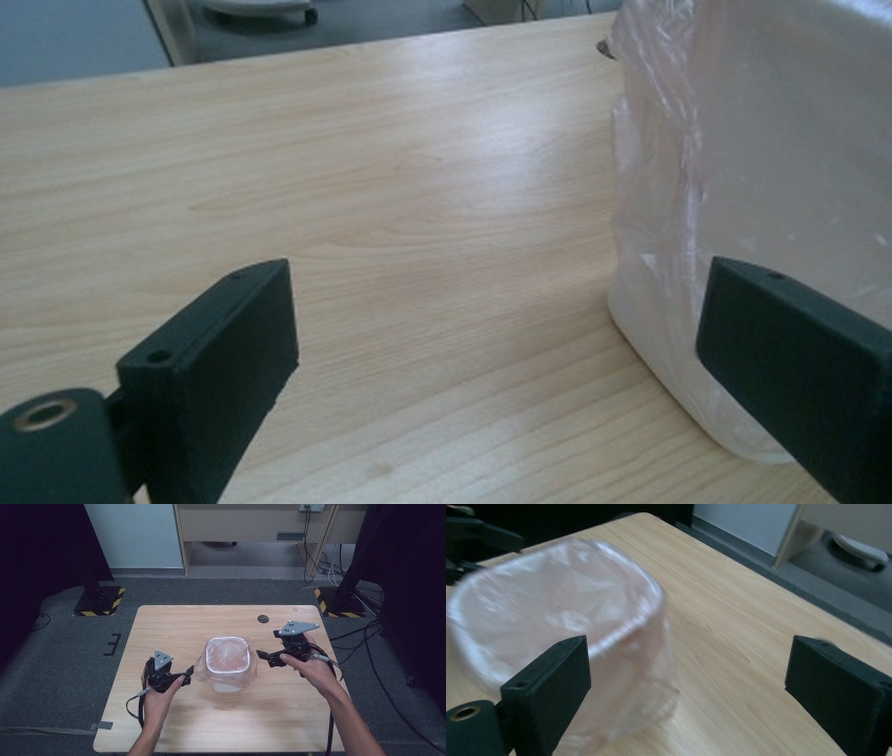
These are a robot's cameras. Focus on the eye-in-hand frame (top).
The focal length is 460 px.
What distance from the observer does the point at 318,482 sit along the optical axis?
16.9 centimetres

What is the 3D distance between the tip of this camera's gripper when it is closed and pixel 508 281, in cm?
12.9

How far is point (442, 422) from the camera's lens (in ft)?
0.614

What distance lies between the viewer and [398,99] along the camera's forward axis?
1.161 ft

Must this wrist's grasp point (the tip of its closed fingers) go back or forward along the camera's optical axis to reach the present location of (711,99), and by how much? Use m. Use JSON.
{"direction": "forward", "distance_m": 0.019}

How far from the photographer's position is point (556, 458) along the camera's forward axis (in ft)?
0.591

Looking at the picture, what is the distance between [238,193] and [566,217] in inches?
7.78

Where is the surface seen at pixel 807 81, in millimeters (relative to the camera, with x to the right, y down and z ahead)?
(90, -42, 113)

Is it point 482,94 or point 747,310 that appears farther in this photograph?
point 482,94

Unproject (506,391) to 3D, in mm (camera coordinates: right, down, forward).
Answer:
(27, 61, 198)

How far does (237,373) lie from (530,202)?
0.764ft

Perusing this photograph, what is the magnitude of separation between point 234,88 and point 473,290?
25.9 cm

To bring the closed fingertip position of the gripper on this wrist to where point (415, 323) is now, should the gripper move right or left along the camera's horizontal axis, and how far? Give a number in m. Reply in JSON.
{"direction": "left", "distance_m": 0.025}

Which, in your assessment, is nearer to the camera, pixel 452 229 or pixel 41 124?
pixel 452 229

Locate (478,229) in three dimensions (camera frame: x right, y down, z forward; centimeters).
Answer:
(1.9, -1.2, 26.4)

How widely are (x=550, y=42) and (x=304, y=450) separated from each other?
41.4cm

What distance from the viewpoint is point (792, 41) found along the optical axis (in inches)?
4.38

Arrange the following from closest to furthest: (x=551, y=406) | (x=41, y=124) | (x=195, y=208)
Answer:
1. (x=551, y=406)
2. (x=195, y=208)
3. (x=41, y=124)

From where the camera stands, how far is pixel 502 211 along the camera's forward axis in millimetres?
275

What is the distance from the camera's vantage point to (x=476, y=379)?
201mm

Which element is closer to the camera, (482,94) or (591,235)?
(591,235)

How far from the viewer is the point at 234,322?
0.235 feet

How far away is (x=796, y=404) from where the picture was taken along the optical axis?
0.075 m

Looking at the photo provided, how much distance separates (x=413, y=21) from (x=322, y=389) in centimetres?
192.3

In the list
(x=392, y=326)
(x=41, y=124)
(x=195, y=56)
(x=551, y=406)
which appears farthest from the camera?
(x=195, y=56)

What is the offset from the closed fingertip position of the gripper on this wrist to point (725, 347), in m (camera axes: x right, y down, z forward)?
(0.045, 0.013, -0.022)
